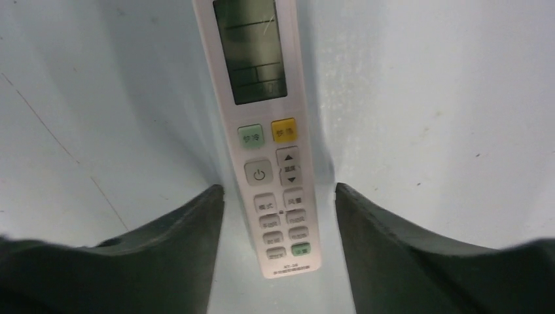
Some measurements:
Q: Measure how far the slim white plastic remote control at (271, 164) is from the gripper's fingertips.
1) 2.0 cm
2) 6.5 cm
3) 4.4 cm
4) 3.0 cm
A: 4
